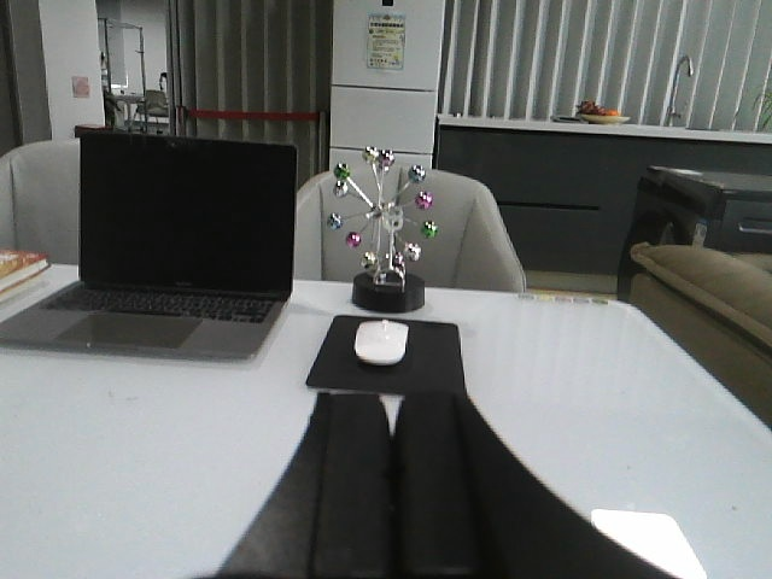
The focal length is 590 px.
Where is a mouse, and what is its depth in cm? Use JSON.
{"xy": [381, 338], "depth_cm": 64.8}
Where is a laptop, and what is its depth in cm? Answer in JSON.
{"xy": [188, 217], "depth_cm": 81.9}
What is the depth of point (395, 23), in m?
3.008
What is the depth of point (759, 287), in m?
1.233
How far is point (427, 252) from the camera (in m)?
1.049
